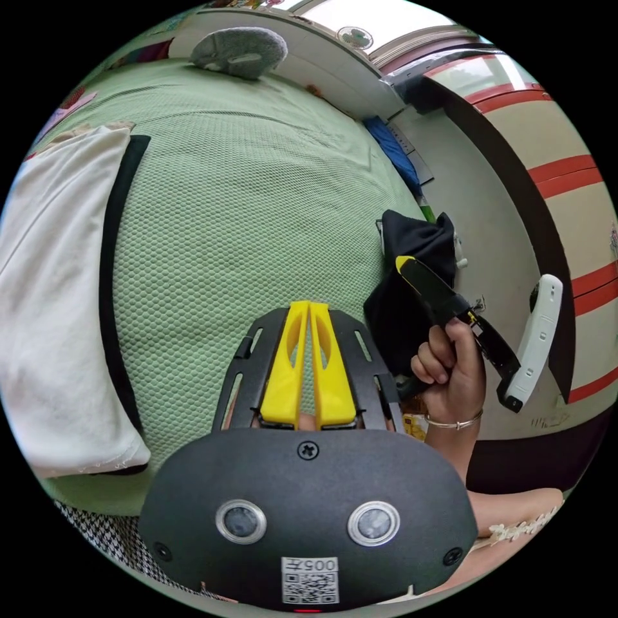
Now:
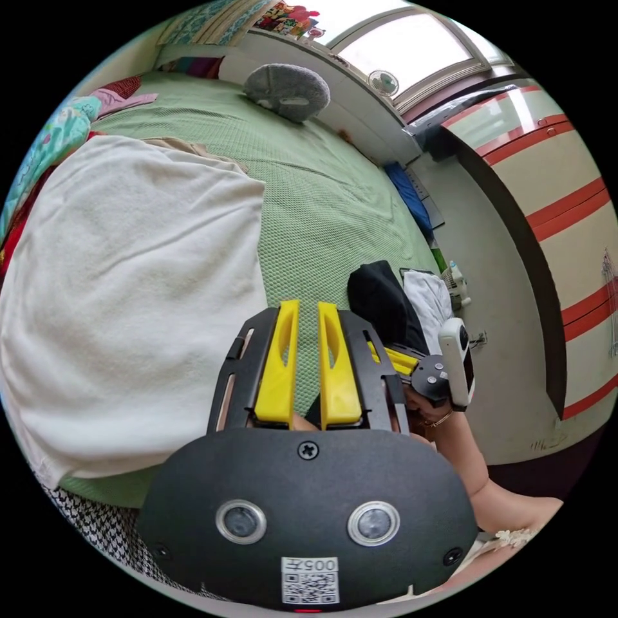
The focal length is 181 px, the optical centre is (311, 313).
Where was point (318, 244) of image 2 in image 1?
[241, 192]
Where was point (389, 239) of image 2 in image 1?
[361, 187]
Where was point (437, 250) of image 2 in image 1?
[427, 208]
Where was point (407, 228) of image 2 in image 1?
[389, 180]
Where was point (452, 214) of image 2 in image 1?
[442, 169]
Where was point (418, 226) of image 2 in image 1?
[403, 181]
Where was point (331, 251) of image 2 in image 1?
[262, 199]
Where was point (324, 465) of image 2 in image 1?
on the gripper
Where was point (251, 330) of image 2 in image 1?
moved
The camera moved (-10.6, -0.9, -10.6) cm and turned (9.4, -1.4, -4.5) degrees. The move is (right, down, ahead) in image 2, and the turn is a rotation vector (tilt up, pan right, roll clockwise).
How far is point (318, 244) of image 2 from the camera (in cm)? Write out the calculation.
Same point in image 1: (241, 192)
Lens distortion: too large to triangulate
Estimated depth ≈ 37.3 cm
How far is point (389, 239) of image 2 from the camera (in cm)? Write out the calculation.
Same point in image 1: (361, 187)
Lens distortion: too large to triangulate
Estimated depth ≈ 61.8 cm
